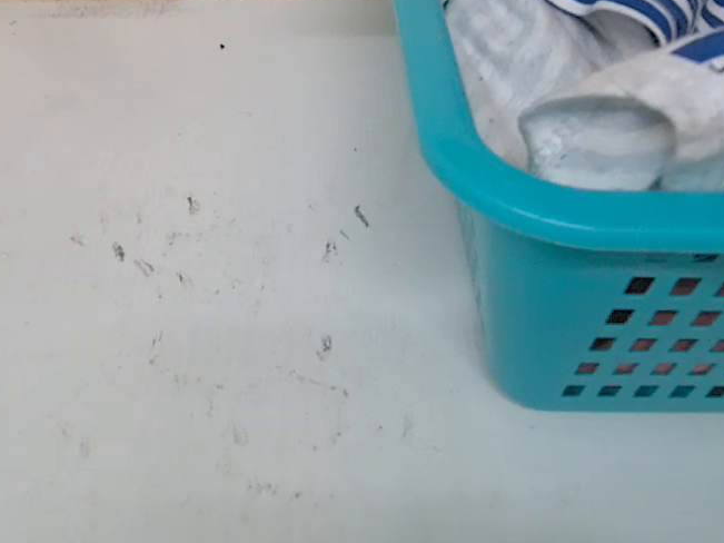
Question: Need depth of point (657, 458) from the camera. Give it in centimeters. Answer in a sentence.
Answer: Point (657, 458) has a depth from the camera of 24.0 centimeters.

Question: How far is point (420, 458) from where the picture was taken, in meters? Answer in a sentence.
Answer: Point (420, 458) appears at a camera distance of 0.233 meters.

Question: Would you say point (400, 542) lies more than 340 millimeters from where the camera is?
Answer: no

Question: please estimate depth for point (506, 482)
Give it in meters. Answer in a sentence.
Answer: From the lens, point (506, 482) is about 0.230 meters away.

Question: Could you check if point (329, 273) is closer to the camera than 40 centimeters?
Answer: yes

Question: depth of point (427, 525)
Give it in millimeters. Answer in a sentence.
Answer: The estimated depth of point (427, 525) from the camera is 219 millimeters.

